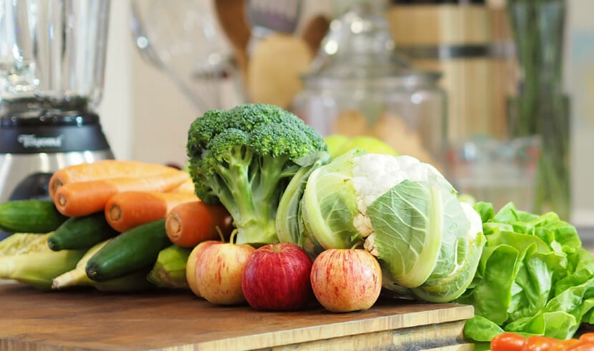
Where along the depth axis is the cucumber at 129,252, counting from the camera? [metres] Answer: 1.652 m
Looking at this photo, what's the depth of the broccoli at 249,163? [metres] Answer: 1.609 m
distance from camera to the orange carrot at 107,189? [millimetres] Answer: 1733 mm
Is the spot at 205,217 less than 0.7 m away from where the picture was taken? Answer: No
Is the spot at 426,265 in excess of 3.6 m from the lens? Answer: No
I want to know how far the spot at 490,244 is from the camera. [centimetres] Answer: 159.3 cm
